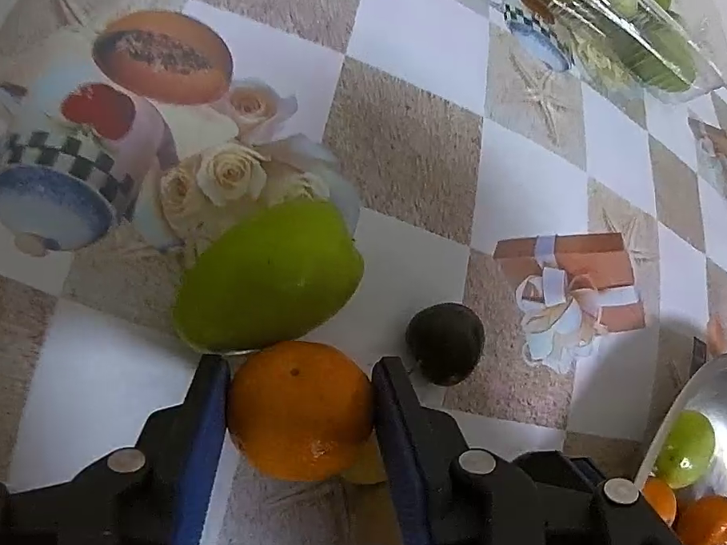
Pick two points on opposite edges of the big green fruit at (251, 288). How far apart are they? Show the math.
True span ≈ 5.4 cm
Endpoints: (174, 327), (352, 237)
Span in pixels = sqrt((352 - 174)^2 + (327 - 237)^2) = 199 px
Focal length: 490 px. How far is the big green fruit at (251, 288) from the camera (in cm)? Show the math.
Distance = focal length * true span / span in pixels = 490 * 5.4 / 199 = 13.3 cm
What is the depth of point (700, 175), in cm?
25.7
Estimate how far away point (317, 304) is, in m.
0.129
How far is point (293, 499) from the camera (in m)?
0.139
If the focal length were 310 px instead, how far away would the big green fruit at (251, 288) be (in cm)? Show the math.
Distance = focal length * true span / span in pixels = 310 * 5.4 / 199 = 8.4 cm
